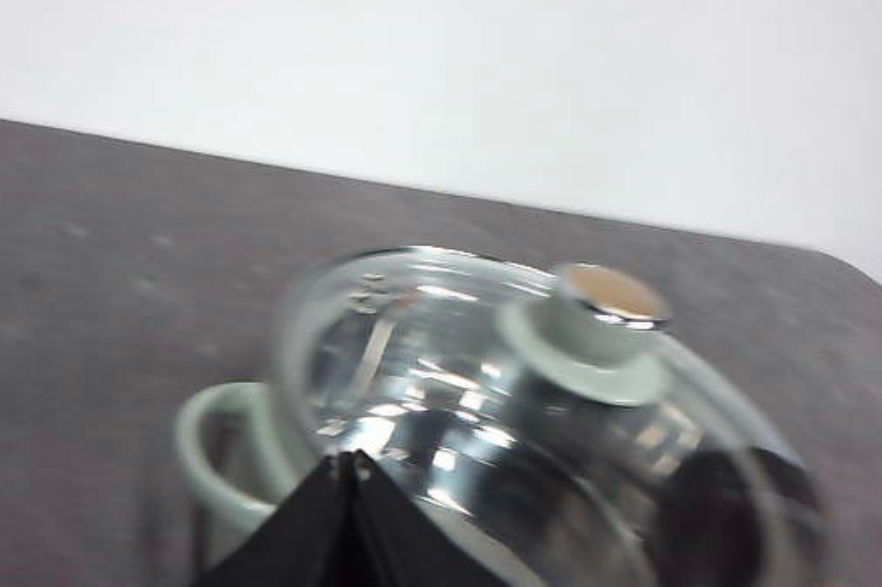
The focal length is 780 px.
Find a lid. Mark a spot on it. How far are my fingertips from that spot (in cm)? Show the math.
Where the fingertips would meet: pixel (347, 475), depth ≈ 13.3 cm
Lid: pixel (475, 428), depth ≈ 40.4 cm
Forward = object depth - fingertip depth = 40.4 - 13.3 = 27.1 cm
Right of the fingertips ≈ 6.6 cm
Down from the fingertips ≈ 3.1 cm
Distance = √(forward² + right² + down²) = √(27.1² + 6.6² + 3.1²) = 28.1 cm
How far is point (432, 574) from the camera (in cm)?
8.8
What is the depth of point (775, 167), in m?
0.987
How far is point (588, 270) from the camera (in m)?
0.311
